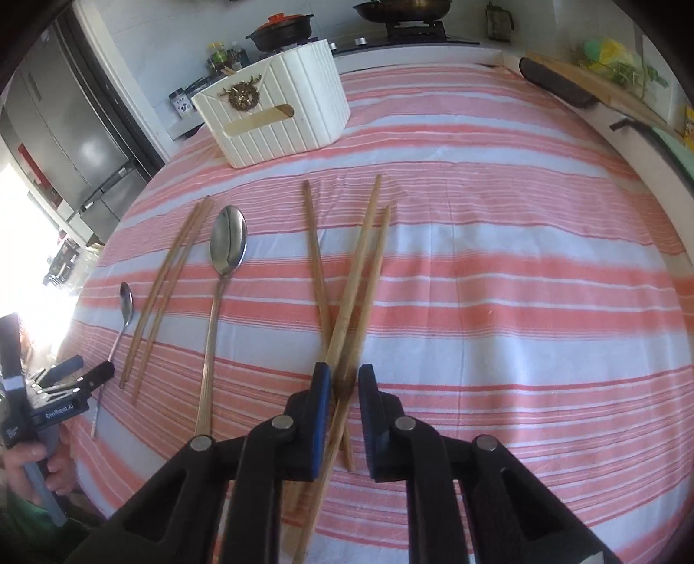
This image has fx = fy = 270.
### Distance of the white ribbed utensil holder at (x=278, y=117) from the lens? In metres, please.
0.236 metres.

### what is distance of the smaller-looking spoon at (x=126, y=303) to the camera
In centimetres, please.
About 22.3 centimetres.

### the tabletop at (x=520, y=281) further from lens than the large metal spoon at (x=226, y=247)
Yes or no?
No.

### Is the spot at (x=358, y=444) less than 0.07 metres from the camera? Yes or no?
No.

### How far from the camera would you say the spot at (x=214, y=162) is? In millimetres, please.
The depth is 345 millimetres.

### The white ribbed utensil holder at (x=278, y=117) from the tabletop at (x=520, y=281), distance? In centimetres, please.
27.7 centimetres or so.

